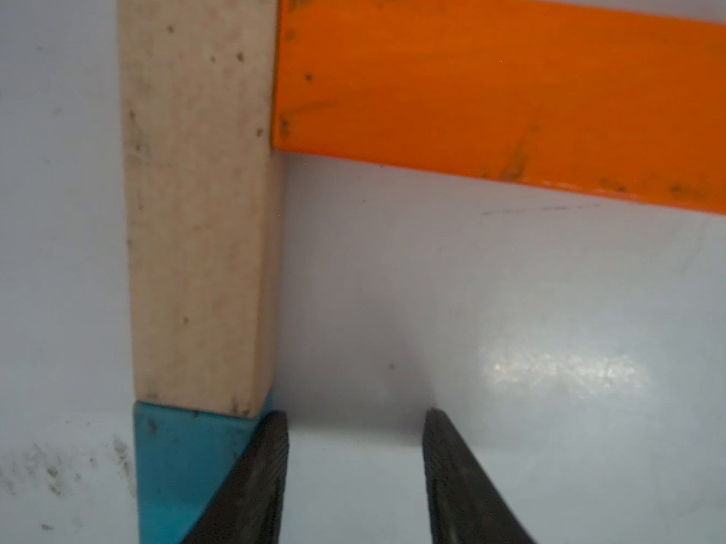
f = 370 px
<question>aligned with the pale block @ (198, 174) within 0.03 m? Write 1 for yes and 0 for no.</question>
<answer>0</answer>
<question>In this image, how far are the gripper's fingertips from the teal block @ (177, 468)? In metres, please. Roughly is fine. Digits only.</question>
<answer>0.04</answer>
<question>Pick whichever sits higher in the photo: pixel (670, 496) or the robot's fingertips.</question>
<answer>the robot's fingertips</answer>
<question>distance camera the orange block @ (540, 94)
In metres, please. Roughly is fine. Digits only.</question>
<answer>0.06</answer>
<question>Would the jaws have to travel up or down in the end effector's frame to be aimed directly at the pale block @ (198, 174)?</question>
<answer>up</answer>
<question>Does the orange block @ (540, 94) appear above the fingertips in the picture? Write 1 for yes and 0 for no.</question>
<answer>1</answer>
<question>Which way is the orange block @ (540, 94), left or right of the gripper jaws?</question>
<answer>right</answer>
